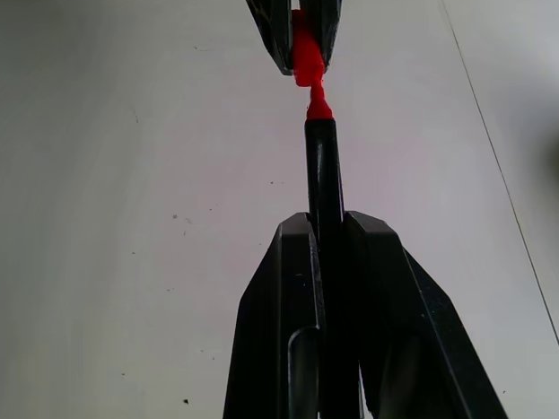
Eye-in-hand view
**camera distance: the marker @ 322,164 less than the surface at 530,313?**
yes

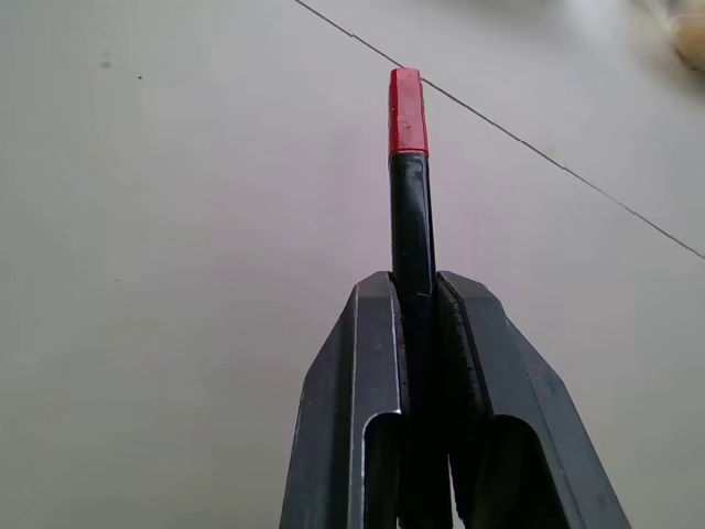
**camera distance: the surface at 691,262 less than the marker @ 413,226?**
no

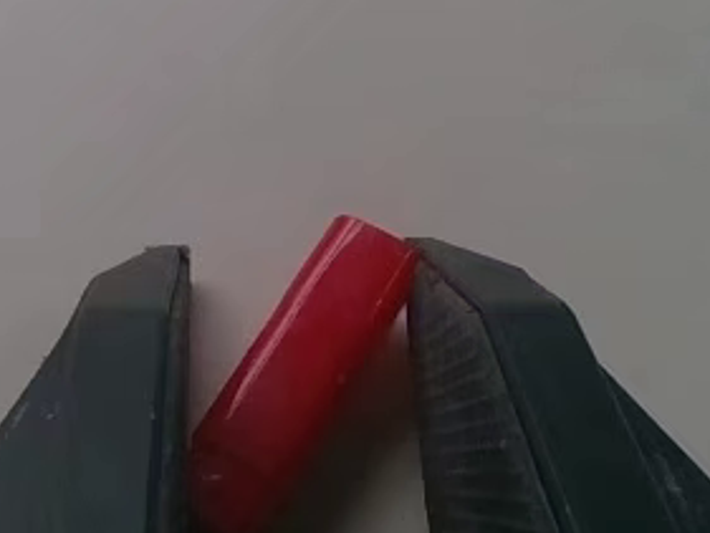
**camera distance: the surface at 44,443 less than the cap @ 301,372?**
yes

